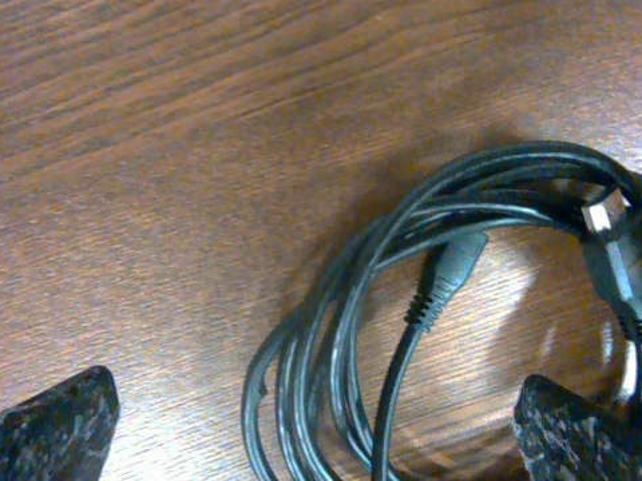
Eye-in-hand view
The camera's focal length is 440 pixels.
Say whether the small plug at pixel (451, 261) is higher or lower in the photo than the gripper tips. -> Higher.
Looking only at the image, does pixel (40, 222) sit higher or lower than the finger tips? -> Higher.
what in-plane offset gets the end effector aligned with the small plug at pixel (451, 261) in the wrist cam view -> Right by 4.2 centimetres, up by 0.3 centimetres.
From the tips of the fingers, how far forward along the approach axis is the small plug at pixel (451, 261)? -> Approx. 5.5 centimetres.
